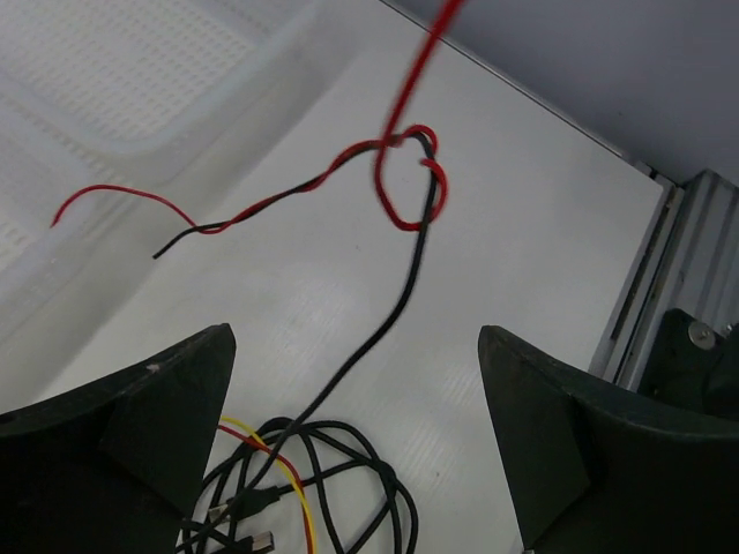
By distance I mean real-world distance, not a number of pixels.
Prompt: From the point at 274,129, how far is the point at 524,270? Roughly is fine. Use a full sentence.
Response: The estimated distance from the point at 524,270 to the point at 274,129 is 28 centimetres.

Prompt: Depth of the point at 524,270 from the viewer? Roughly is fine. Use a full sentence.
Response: Seen from the camera, the point at 524,270 lies at a depth of 44 centimetres.

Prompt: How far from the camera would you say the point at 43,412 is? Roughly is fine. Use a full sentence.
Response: The camera sees the point at 43,412 at a depth of 8 centimetres.

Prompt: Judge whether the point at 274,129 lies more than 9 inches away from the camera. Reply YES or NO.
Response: YES

